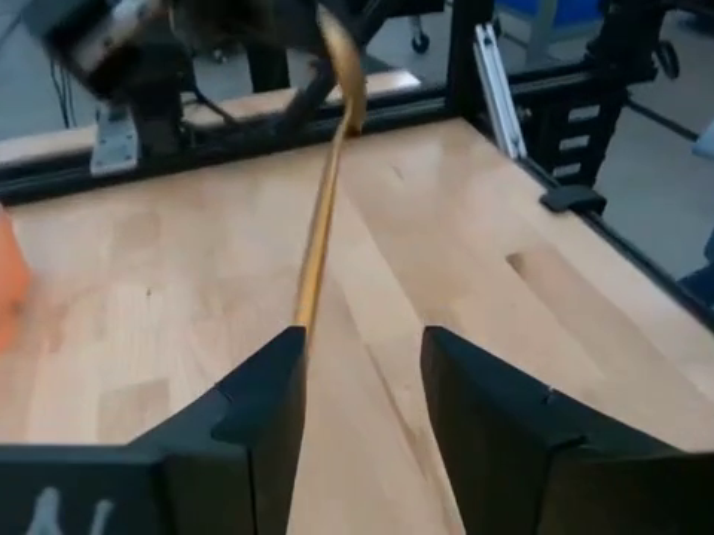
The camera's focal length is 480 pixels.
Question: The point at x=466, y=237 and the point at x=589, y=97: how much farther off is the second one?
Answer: 213 mm

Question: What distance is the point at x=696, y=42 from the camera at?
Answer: 2987 mm

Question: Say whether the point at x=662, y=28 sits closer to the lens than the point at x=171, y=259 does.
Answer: No

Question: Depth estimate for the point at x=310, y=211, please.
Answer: 470 mm

